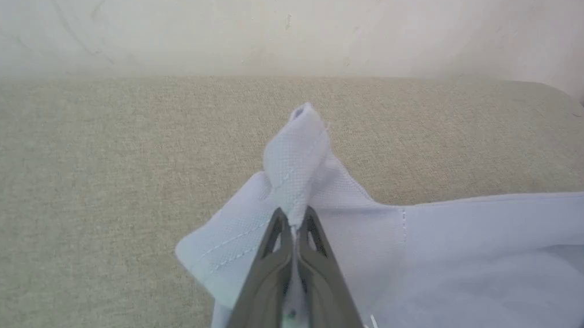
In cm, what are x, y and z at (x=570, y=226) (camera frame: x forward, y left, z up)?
(23.1, -24.8, -5.6)

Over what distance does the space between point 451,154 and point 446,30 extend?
29.1cm

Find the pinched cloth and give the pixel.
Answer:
(298, 164)

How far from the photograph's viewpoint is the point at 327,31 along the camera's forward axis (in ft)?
1.397

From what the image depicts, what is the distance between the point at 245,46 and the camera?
42.6cm

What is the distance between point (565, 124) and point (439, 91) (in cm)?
19.4

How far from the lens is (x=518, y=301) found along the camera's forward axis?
0.671 feet

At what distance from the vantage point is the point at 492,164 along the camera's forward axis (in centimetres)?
28.7

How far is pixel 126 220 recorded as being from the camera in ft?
0.639

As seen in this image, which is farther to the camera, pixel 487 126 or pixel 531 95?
pixel 531 95

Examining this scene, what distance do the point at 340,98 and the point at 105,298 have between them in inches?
10.53

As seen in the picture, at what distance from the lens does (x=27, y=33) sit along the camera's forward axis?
1.164ft

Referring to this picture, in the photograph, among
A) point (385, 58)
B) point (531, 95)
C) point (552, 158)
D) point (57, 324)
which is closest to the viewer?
point (57, 324)

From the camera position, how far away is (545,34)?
0.499m

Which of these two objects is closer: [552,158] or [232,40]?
[552,158]

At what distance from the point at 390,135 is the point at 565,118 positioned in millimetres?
307

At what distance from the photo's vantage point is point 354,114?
300mm

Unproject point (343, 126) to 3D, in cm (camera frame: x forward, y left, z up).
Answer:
(28.4, -5.2, 3.7)
